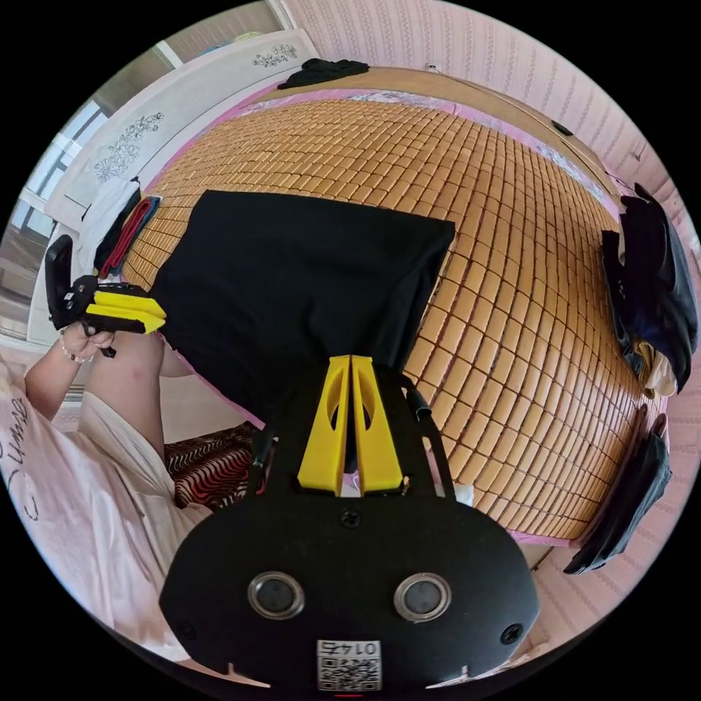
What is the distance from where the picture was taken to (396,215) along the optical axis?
8.40 inches

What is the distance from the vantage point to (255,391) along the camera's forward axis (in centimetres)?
22.0

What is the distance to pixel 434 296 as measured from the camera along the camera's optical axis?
20.3 centimetres

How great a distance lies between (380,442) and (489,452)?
0.190 meters

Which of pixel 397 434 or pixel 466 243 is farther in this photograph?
pixel 466 243

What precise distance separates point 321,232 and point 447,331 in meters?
0.191

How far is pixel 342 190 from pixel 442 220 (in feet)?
0.501

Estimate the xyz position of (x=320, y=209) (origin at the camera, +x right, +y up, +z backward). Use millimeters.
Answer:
(-42, 204, -236)

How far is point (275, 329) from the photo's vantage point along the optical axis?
22.1 cm

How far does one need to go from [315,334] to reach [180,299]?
0.246 meters

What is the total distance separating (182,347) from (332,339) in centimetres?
24.2

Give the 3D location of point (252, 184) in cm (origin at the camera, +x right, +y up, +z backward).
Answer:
(-18.5, 32.5, -27.4)

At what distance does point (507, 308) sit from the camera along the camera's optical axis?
7.49 inches

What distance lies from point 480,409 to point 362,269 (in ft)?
0.639

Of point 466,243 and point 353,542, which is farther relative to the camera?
point 466,243

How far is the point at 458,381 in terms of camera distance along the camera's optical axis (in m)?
0.191

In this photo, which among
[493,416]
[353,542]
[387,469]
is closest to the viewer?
[353,542]

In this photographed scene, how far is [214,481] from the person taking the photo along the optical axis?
277 millimetres

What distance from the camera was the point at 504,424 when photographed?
0.587ft

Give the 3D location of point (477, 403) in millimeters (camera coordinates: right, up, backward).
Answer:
(132, -47, -187)

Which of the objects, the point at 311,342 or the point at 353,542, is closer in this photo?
the point at 353,542

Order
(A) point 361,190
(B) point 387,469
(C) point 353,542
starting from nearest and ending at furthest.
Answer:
(C) point 353,542, (B) point 387,469, (A) point 361,190

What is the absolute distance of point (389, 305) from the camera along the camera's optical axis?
0.651ft
